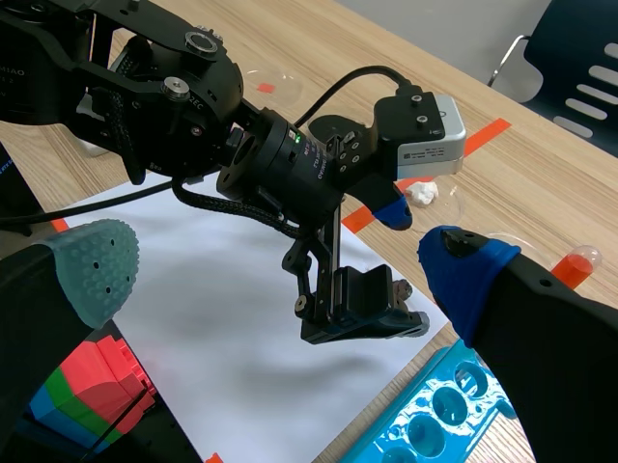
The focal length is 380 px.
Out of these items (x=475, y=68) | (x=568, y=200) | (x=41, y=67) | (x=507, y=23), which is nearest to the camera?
(x=41, y=67)

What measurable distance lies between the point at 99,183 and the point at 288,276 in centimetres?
21.0

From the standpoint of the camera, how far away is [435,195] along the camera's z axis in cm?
40.4

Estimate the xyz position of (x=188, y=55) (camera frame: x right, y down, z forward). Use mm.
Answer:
(-59, -81, 175)

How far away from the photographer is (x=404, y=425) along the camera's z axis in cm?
25.3

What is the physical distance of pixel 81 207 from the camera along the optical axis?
33.5 centimetres

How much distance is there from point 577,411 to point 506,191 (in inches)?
16.41

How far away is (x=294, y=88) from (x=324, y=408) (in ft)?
1.329

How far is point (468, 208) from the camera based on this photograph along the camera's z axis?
412 millimetres

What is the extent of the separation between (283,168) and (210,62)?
62mm

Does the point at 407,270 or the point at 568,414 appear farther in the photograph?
the point at 407,270

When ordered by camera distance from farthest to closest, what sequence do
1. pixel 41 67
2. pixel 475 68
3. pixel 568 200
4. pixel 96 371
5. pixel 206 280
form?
pixel 475 68 → pixel 568 200 → pixel 206 280 → pixel 96 371 → pixel 41 67

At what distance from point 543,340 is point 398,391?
0.228 metres

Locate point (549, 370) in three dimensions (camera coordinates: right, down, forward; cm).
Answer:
(4.6, 2.8, 7.4)

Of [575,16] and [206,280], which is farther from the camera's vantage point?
[575,16]

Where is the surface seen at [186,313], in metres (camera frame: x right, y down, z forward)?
(-0.101, 0.067, 0.297)

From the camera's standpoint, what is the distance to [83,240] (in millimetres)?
92

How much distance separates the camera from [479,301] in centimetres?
9.6

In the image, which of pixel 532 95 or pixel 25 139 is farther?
pixel 532 95

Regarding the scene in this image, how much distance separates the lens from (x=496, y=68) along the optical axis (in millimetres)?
1095

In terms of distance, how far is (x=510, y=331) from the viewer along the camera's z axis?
0.086 meters

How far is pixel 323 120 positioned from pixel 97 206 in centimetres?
27.3

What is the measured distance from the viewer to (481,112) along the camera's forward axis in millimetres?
536
